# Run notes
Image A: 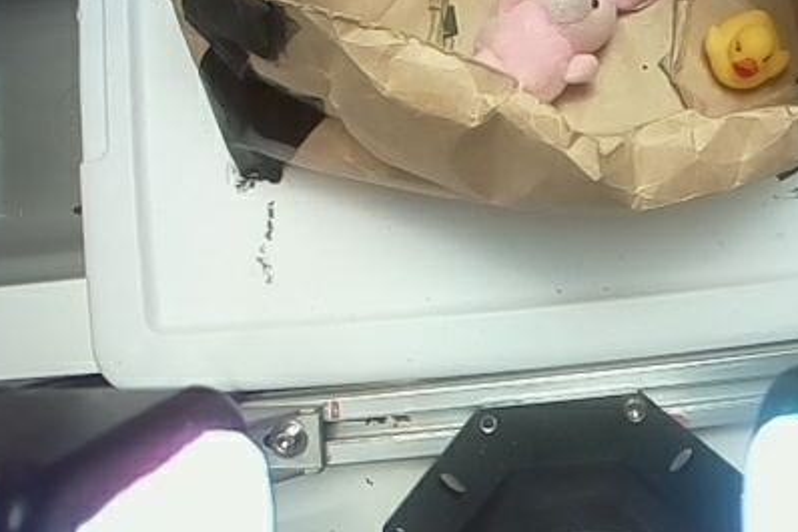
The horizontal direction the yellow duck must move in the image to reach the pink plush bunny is left.
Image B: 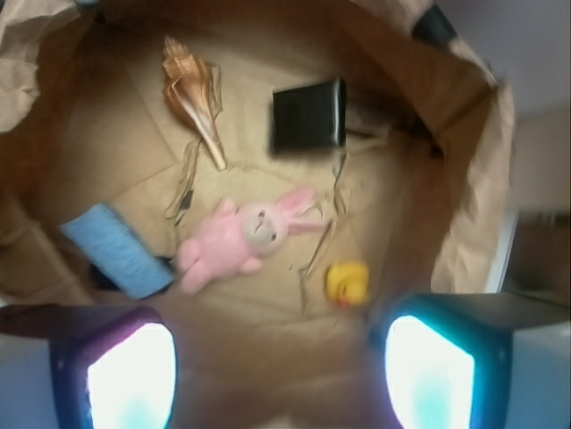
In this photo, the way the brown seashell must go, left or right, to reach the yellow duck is right.
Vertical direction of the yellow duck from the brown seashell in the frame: down
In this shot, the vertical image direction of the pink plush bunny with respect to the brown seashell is down.
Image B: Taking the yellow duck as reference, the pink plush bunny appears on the left side in the photo.
